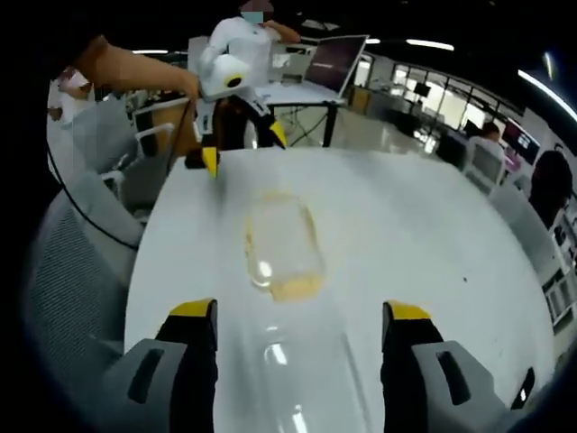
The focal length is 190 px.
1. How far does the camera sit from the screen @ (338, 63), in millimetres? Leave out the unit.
447
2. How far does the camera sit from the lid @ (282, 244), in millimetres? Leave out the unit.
285
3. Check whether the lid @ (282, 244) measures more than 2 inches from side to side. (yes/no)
yes
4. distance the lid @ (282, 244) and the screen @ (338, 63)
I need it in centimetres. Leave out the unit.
58.0
